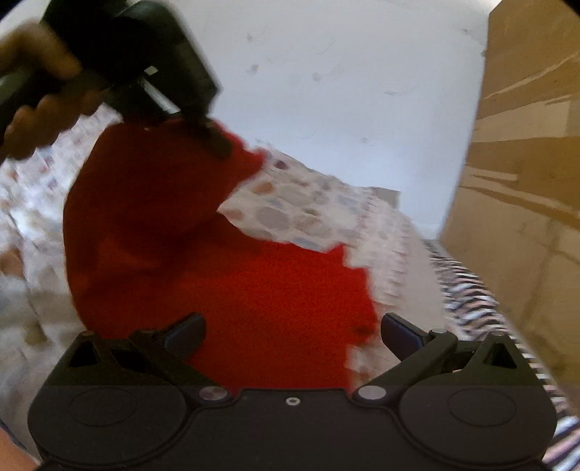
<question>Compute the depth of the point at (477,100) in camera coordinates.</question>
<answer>Its depth is about 113 centimeters.</answer>
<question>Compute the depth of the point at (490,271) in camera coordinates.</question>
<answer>Its depth is about 80 centimeters.</answer>
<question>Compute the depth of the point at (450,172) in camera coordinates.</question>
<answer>Its depth is about 131 centimeters.</answer>
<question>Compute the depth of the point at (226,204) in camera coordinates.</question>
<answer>Its depth is about 53 centimeters.</answer>
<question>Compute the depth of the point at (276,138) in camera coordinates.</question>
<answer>Its depth is about 148 centimeters.</answer>
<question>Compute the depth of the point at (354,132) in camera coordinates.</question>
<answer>Its depth is about 138 centimeters.</answer>
